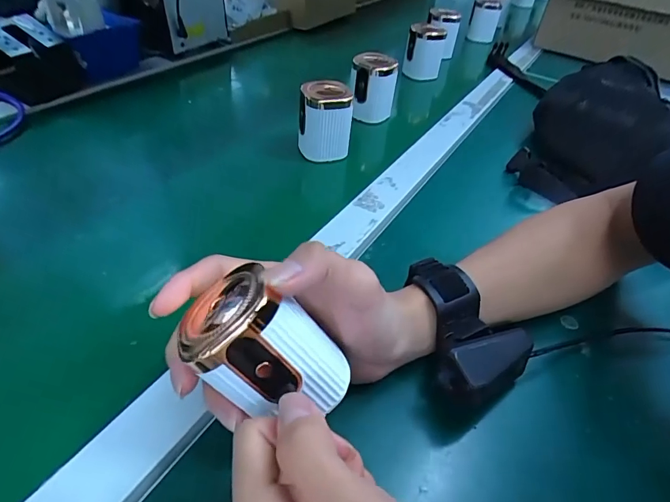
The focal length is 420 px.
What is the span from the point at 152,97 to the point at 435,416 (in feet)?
1.97

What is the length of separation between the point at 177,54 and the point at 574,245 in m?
0.63

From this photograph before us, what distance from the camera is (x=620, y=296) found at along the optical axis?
355mm

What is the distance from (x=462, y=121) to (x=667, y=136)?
229 millimetres

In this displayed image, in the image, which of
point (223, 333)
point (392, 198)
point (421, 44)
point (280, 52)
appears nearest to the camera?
point (223, 333)

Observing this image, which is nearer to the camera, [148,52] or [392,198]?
[392,198]

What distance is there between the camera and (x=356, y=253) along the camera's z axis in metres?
0.37

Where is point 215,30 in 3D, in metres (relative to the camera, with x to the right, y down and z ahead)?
(-0.197, -0.364, 0.698)

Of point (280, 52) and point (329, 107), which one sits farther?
point (280, 52)

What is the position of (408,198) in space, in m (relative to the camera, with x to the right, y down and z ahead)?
(0.076, -0.055, 0.439)

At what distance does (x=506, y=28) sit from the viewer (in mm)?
1230

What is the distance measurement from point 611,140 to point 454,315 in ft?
1.17

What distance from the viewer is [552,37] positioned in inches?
32.94

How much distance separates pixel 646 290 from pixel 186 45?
2.207ft

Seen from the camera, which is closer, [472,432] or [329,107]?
[472,432]

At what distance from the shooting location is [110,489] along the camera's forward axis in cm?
21.7

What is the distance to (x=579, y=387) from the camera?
28.7 cm

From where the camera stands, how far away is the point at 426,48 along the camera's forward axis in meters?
0.67

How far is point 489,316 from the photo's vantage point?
290 mm

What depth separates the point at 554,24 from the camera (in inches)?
32.44

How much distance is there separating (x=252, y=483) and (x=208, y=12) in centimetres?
70.9

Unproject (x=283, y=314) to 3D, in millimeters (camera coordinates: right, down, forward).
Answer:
(-24, 29, 192)

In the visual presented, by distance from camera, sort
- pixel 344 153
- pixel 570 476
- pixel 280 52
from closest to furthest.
pixel 570 476
pixel 344 153
pixel 280 52
